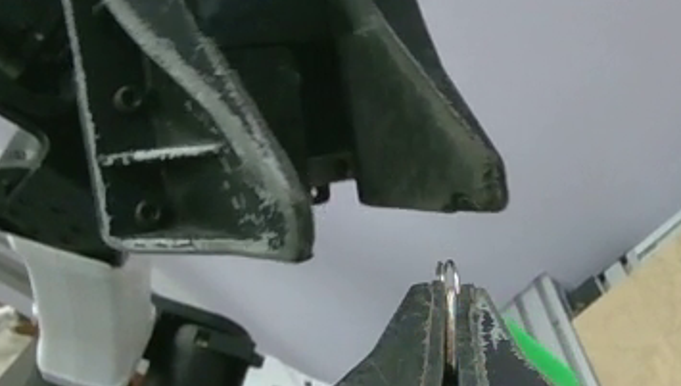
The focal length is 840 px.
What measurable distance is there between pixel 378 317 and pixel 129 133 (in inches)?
28.20

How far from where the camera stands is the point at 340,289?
0.893m

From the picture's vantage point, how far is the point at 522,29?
732 millimetres

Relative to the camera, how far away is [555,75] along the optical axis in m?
0.758

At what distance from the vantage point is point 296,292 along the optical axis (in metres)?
0.893

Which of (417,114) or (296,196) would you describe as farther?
(417,114)

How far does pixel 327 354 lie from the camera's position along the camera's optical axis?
945mm

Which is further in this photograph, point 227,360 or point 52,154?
point 227,360

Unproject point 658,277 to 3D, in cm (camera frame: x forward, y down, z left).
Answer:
(76.7, 8.1, -30.6)

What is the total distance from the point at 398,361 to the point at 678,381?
2.182 feet

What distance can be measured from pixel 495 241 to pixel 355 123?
645mm

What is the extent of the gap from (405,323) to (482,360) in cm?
1.9

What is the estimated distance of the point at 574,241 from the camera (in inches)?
34.01

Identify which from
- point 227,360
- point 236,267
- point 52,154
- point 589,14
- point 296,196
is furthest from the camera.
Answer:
point 236,267

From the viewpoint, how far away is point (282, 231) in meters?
0.175

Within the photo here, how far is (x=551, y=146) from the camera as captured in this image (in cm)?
79.9

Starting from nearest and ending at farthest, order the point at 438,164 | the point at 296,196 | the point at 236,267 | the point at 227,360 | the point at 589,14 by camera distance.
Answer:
the point at 296,196, the point at 438,164, the point at 227,360, the point at 589,14, the point at 236,267

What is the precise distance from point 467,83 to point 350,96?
536mm

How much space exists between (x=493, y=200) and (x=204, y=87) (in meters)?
0.069

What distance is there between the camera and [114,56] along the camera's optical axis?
0.223 meters

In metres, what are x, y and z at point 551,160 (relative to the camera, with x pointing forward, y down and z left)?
(0.807, -0.032, -0.210)

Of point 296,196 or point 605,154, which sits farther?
point 605,154

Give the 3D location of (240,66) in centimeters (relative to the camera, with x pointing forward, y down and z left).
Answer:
(24.4, -3.6, 2.7)
